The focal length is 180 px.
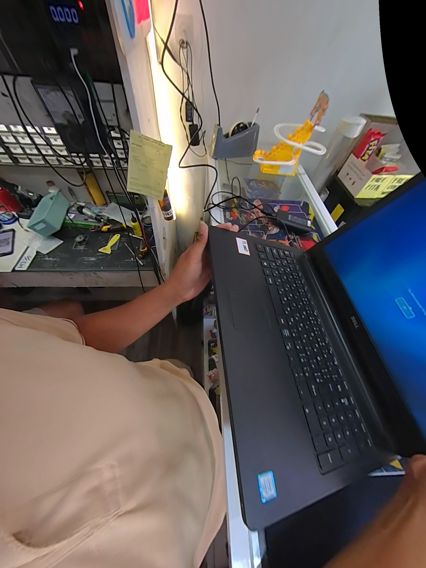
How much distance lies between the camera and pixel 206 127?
0.779 metres

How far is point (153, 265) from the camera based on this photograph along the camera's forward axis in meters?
0.800

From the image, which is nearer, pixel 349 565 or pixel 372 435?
pixel 349 565

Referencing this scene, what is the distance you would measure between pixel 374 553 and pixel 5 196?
137.7 cm

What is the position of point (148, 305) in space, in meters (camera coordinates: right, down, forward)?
(-0.119, 0.040, 0.342)

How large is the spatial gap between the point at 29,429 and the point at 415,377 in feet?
1.470

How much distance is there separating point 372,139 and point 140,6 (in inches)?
31.49

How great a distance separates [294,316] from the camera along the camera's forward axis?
318 millimetres

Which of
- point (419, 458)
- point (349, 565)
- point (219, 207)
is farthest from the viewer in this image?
point (219, 207)

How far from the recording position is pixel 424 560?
17.9 centimetres

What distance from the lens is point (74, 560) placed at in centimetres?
10.4

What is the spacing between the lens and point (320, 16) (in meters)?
0.551

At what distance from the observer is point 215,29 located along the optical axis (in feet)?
1.814

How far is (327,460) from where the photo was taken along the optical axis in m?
0.219

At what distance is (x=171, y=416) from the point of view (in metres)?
0.238

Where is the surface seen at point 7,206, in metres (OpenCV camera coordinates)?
(-0.909, -0.344, 0.813)

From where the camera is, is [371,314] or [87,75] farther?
[87,75]

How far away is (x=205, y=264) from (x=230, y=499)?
361 mm

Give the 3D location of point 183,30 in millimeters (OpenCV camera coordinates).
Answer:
(-92, -787, 572)

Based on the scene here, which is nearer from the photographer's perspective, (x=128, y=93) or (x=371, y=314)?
(x=371, y=314)

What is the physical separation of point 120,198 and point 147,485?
1.089 m

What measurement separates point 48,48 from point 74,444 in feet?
2.054

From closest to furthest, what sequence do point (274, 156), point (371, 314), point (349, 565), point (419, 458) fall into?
point (349, 565) < point (419, 458) < point (371, 314) < point (274, 156)
